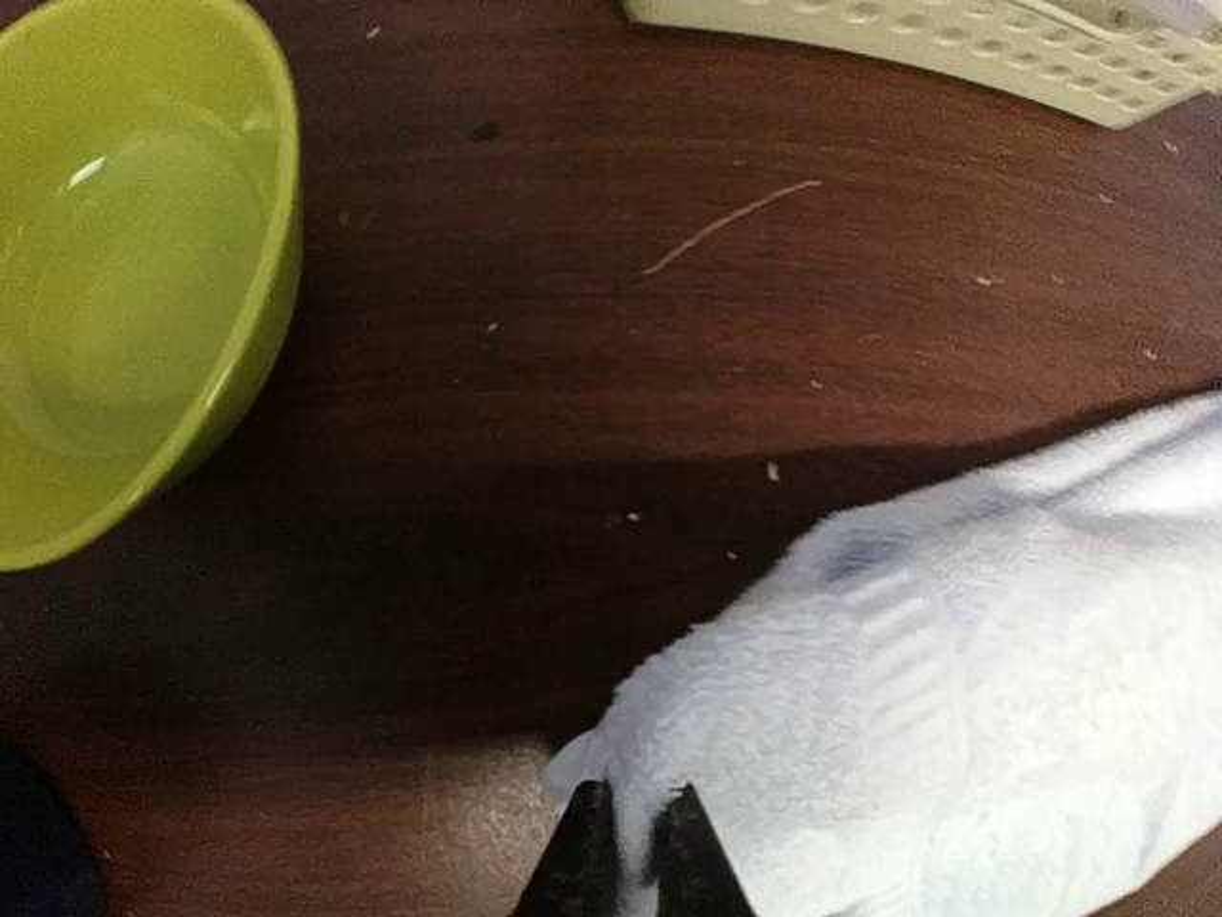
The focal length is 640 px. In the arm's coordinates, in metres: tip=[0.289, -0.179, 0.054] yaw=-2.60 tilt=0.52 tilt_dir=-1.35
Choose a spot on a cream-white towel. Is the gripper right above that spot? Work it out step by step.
Cream-white towel: at (951, 715)
Spot straight below the gripper: (633, 811)
Offset right in the picture ≈ 0.079 m
Offset up in the picture ≈ 0.001 m
Picture right, in the arm's axes = (cos(yaw), sin(yaw)) = (cos(-2.60), sin(-2.60)) = (-0.857, -0.516)
Picture up, in the arm's axes = (-sin(yaw), cos(yaw)) = (0.516, -0.857)
Move = offset right × picture right + offset up × picture up = 0.079 × (-0.857, -0.516) + 0.001 × (0.516, -0.857) = (-0.067, -0.042) m
Target = tip + move = (0.289, -0.179) + (-0.067, -0.042) = (0.222, -0.221) m
Distance to move = √((-0.067)² + (-0.042)²) = 0.079 m
Lined up (within 0.02 m)? 0.079 ≥ 0.02, so no
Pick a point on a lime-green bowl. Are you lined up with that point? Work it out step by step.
Lime-green bowl: at (149, 211)
Spot straight below the gripper: (633, 811)
Offset right in the picture ≈ -0.112 m
Offset up in the picture ≈ 0.118 m
Picture right, in the arm's axes = (cos(yaw), sin(yaw)) = (cos(-2.60), sin(-2.60)) = (-0.857, -0.516)
Picture up, in the arm's axes = (-sin(yaw), cos(yaw)) = (0.516, -0.857)
Move = offset right × picture right + offset up × picture up = -0.112 × (-0.857, -0.516) + 0.118 × (0.516, -0.857) = (0.157, -0.043) m
Target = tip + move = (0.289, -0.179) + (0.157, -0.043) = (0.446, -0.222) m
Distance to move = √(0.157² + (-0.043)²) = 0.163 m
Lined up (within 0.02 m)? 0.163 ≥ 0.02, so no
